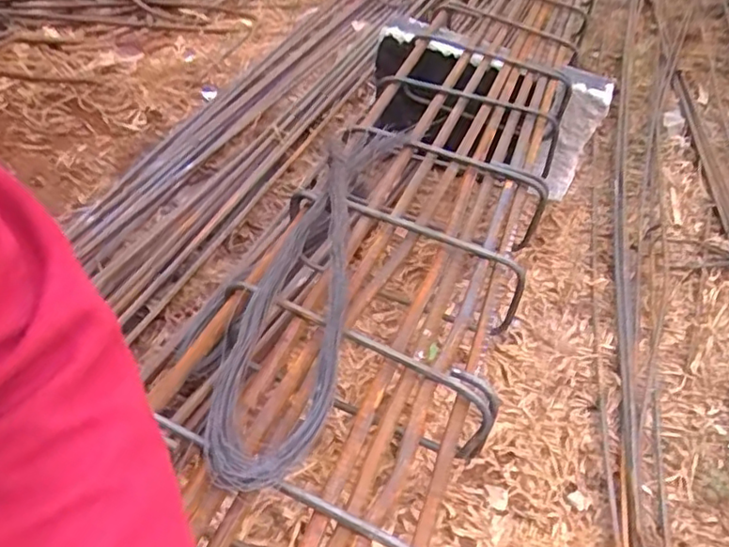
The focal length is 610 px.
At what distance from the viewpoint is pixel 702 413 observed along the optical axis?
2.420 feet

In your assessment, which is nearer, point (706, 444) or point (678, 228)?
point (706, 444)

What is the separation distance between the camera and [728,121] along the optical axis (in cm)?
112.9

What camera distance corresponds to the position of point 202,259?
2.995ft

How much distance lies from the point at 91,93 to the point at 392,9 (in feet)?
2.532

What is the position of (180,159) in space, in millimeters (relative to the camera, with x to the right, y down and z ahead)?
(-316, -197, 1071)

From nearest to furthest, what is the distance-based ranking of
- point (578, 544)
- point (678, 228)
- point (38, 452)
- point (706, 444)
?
point (38, 452) < point (578, 544) < point (706, 444) < point (678, 228)

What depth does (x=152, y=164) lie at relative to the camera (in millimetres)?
1050

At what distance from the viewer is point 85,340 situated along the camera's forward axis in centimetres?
25.7

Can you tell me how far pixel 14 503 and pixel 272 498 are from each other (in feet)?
1.400

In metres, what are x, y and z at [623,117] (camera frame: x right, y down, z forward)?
(0.524, -0.315, 1.221)

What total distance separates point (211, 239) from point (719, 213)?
0.810 metres

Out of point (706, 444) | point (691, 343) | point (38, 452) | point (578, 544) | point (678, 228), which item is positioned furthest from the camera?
point (678, 228)

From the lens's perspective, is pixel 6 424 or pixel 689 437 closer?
pixel 6 424

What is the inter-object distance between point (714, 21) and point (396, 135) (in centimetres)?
107.2

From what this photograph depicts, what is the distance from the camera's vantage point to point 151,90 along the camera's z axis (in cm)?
121.4

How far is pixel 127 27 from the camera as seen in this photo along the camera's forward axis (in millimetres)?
1484

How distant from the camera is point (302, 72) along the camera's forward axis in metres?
1.430

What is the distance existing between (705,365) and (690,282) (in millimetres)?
153

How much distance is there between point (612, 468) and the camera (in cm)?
66.1

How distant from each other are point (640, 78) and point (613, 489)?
961 millimetres

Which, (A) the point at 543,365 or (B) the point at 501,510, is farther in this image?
(A) the point at 543,365

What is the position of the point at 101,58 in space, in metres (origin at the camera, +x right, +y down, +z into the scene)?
(-0.534, -0.438, 1.270)
